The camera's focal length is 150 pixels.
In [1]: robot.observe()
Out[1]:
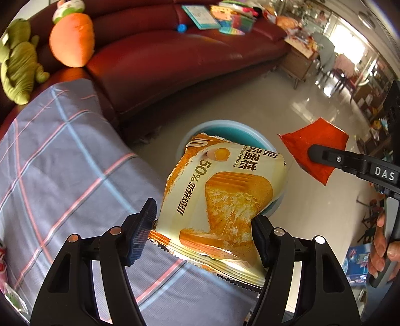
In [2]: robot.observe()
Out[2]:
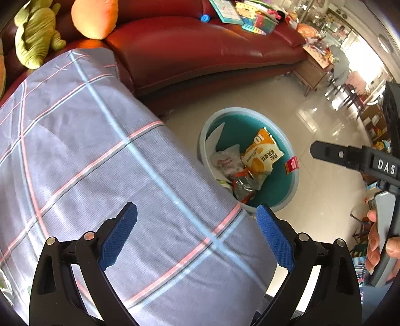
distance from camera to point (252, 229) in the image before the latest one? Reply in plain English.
Approximately 7.9 cm.
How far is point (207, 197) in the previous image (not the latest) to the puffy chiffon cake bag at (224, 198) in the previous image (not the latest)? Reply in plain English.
Somewhere around 1.0 cm.
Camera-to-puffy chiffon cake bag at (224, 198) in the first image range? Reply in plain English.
It's roughly 8.8 cm from the lens.
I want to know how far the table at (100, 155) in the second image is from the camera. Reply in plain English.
It's 15.9 cm away.
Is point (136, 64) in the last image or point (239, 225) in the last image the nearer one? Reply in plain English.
The nearer one is point (239, 225) in the last image.
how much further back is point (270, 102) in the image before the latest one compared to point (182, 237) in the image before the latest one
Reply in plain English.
Approximately 103.6 cm.
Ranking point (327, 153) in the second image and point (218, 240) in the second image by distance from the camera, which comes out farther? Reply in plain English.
Point (218, 240) in the second image is farther.
